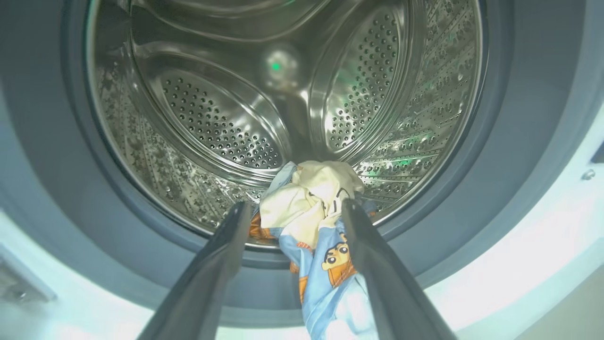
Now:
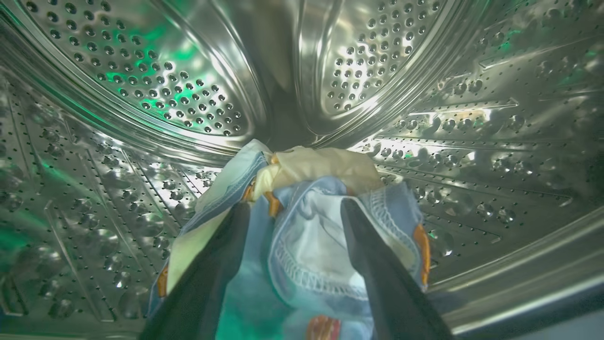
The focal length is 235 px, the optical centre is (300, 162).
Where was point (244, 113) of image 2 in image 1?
[280, 153]
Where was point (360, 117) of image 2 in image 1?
[354, 150]
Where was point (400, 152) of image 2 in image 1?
[377, 167]
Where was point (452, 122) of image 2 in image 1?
[404, 145]
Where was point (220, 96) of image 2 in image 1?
[265, 144]
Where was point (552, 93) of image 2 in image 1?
[444, 122]
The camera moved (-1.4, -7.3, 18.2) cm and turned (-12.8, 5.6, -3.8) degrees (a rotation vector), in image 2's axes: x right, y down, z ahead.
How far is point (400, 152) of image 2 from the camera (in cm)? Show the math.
In image 1: (377, 167)
Lens distortion: small
Corrected for the turn = (377, 167) rotated by (12.8, -5.6, 3.8) degrees = (355, 119)
Shift in x = 355 - 400 = -45 px
Pixels from centre = 355 - 300 = 55 px
Depth = (focal length * move right - pixels from centre * move ahead) / shift = (235 * (-1.4) - 55 * 18.2) / (-45) = (-329 - 1001) / (-45) = -1330 / (-45) = 29.6 cm
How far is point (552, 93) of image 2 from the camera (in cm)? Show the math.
In image 1: (444, 122)
Lens distortion: too large to triangulate
Depth by eye ≈ 18.5 cm
